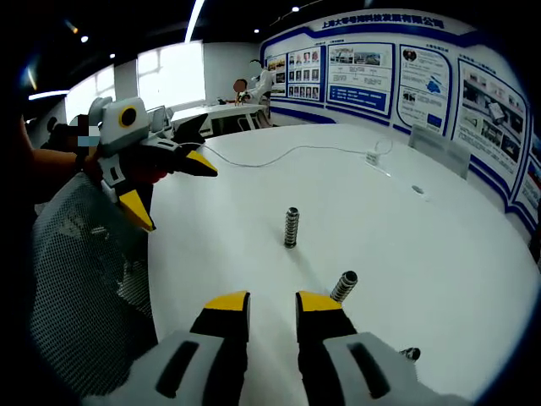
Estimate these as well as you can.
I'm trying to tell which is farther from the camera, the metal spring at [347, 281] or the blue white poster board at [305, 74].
Comparing the metal spring at [347, 281] with the blue white poster board at [305, 74], the object at greater depth is the blue white poster board.

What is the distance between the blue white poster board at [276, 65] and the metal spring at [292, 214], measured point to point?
The estimated distance from the metal spring at [292, 214] to the blue white poster board at [276, 65] is 444.1 cm.

